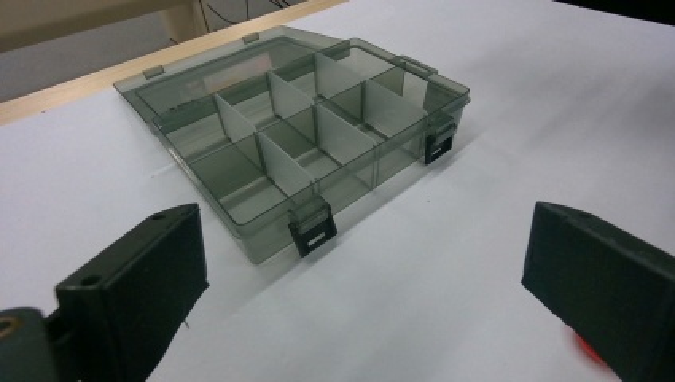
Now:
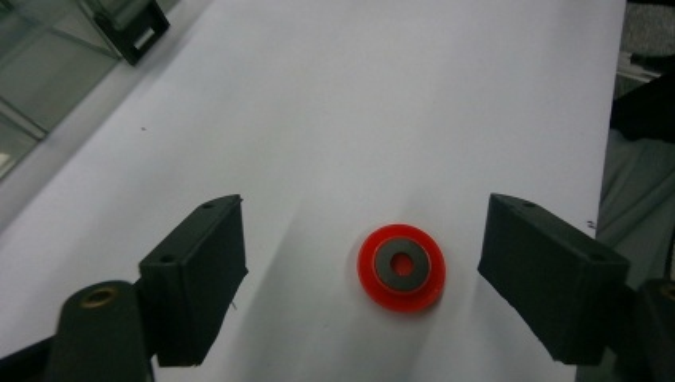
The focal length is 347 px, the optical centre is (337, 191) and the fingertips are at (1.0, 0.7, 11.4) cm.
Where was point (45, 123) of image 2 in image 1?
[377, 181]
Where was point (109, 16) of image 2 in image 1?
[434, 137]
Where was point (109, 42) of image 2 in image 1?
[422, 149]
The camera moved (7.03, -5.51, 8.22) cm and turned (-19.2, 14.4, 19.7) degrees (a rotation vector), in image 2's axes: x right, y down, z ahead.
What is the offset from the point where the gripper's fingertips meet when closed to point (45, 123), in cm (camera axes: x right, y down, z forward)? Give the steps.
Match in image 1: (377, 181)
Lens distortion: small
Corrected for the turn = (377, 181) rotated by (19.2, -14.4, -19.7) degrees = (263, 62)
Shift in x = 263 − 45 = 218 px
Pixels from centre = 263 − 337 = -74 px
Depth = (focal length × move right − pixels from centre × move ahead) ÷ shift = (347 × 7.03 − (-74) × 8.22) ÷ 218 = (2439.41 − (-608.28)) ÷ 218 = 3047.69 ÷ 218 = 14.0 cm
Right of the camera = (x − centre x) × depth ÷ focal length = (45 − 337) × 14.0 ÷ 347 = -11.8 cm
Down from the camera = (y − centre y) × depth ÷ focal length = (123 − 191) × 14.0 ÷ 347 = -2.7 cm
Offset = (right, down, depth) − fingertips = (-11.8, -2.7, 14.0) − (1.0, 0.7, 11.4) = (-12.8, -3.4, 2.6) cm
Is that point where the fingertips would close? no
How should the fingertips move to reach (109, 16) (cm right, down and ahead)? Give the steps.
Match in image 1: (434, 137)
Lens distortion: small
Corrected for the turn = (434, 137) rotated by (19.2, -14.4, -19.7) degrees = (305, -7)
Shift in x = 305 − 109 = 196 px
Pixels from centre = 305 − 337 = -32 px
Depth = (focal length × move right − pixels from centre × move ahead) ÷ shift = (347 × 7.03 − (-32) × 8.22) ÷ 196 = (2439.41 − (-263.04)) ÷ 196 = 2702.45 ÷ 196 = 13.8 cm
Right of the camera = (x − centre x) × depth ÷ focal length = (109 − 337) × 13.8 ÷ 347 = -9.1 cm
Down from the camera = (y − centre y) × depth ÷ focal length = (16 − 191) × 13.8 ÷ 347 = -7.0 cm
Offset = (right, down, depth) − fingertips = (-9.1, -7.0, 13.8) − (1.0, 0.7, 11.4) = (-10.1, -7.7, 2.4) cm
Is that point where the fingertips would close? no
